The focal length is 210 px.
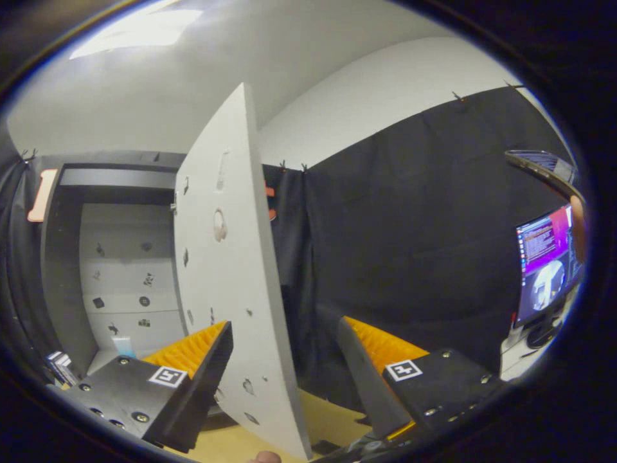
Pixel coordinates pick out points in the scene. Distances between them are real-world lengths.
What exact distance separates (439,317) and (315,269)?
0.740m

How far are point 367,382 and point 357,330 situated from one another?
4.9 cm

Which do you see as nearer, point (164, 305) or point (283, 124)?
point (164, 305)

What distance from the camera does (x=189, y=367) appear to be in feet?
0.229

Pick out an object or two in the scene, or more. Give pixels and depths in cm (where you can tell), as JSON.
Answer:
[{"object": "door", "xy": [229, 269]}, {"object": "cabinet", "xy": [125, 269], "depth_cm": 50.2}]

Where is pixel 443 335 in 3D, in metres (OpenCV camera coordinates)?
(0.581, 0.478, 0.636)

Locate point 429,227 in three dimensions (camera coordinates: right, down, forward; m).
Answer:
(0.513, -0.022, 0.793)

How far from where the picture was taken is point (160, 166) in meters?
0.439

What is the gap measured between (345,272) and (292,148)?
1279mm

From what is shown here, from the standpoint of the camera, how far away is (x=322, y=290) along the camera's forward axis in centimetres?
112.9

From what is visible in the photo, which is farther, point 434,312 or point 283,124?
point 283,124

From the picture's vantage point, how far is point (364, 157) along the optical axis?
1081 millimetres

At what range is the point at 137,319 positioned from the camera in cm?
46.8

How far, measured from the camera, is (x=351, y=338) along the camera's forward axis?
0.377 ft

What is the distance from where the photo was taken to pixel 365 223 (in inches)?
40.06

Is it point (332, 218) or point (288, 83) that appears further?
point (288, 83)

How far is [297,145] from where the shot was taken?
163.9cm

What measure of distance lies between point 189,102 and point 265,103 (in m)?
0.762
